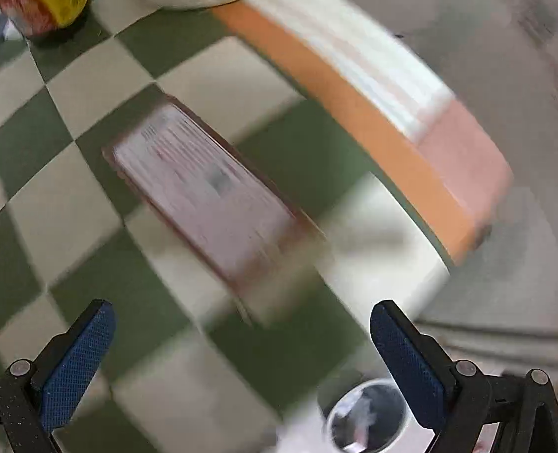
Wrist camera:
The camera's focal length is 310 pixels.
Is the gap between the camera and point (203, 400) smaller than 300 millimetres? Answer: Yes
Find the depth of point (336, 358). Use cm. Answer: Approx. 20.9 centimetres
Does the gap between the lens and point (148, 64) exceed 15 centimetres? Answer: Yes
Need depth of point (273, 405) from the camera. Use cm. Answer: Approx. 19.5 centimetres
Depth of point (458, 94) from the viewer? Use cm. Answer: Approx. 32.8 centimetres
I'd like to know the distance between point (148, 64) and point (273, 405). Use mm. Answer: Approx. 294 millimetres
